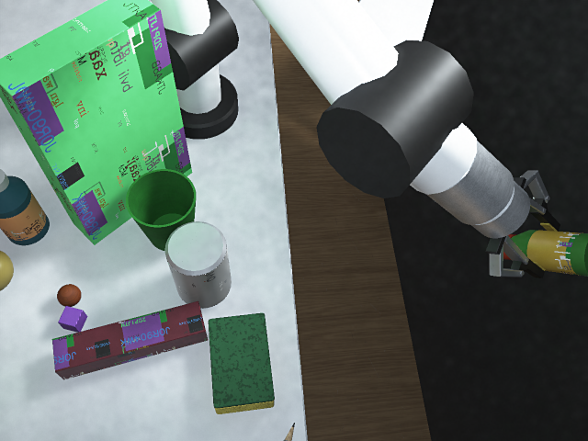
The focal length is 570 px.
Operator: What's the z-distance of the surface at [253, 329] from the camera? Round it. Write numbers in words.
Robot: Seventy-one centimetres
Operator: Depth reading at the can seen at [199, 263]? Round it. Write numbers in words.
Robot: Sixty-seven centimetres
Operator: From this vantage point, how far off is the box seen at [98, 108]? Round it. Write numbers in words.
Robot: Sixty-four centimetres
